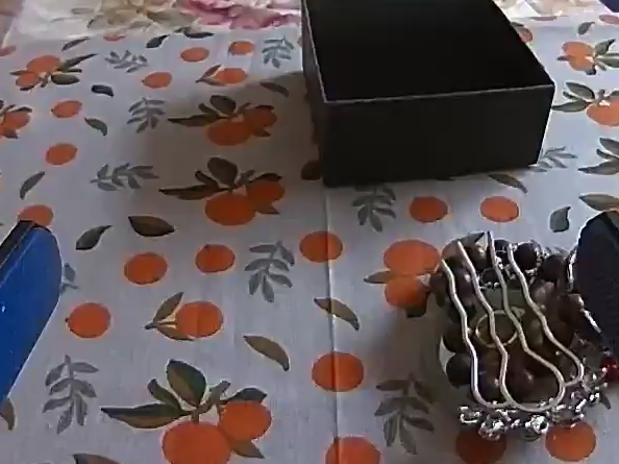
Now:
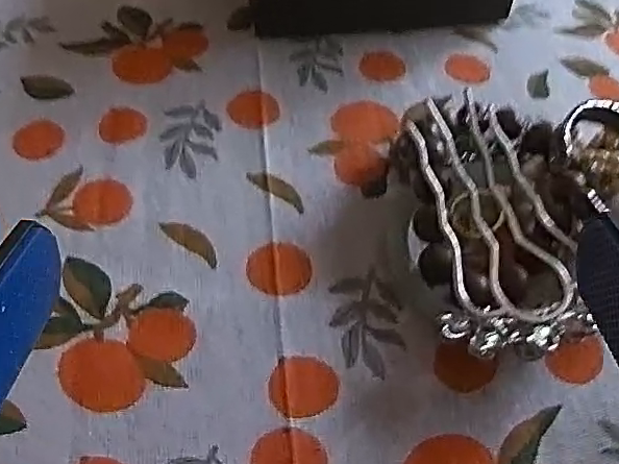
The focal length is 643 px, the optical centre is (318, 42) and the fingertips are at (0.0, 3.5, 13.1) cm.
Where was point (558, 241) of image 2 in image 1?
[560, 351]
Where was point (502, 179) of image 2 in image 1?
[516, 303]
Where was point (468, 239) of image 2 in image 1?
[487, 349]
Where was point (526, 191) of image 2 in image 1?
[535, 312]
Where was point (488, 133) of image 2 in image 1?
[507, 266]
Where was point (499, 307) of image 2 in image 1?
[504, 401]
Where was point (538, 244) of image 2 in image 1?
[542, 354]
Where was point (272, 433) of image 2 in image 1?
out of view
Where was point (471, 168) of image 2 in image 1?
[492, 294]
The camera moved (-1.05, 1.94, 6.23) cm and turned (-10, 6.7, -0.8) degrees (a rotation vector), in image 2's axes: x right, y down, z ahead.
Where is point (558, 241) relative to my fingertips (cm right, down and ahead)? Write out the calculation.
In image 1: (560, 351)
Lens distortion: too large to triangulate
Depth ~ 19.7 cm
Right of the camera ~ 8.0 cm
Down from the camera ~ 6.7 cm
From the fingertips = (right, down, depth) - fingertips = (8.0, 6.7, 19.7) - (0.0, 3.5, 13.1) = (8.0, 3.2, 6.6) cm
Would the fingertips close on that exact spot? no
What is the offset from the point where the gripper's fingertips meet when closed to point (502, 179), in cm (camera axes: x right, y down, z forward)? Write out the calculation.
In image 1: (516, 303)
Lens distortion: too large to triangulate
Depth ~ 21.7 cm
Right of the camera ~ 6.5 cm
Down from the camera ~ 4.9 cm
From the fingertips = (right, down, depth) - fingertips = (6.5, 4.9, 21.7) - (0.0, 3.5, 13.1) = (6.5, 1.4, 8.6) cm
Would the fingertips close on that exact spot? no
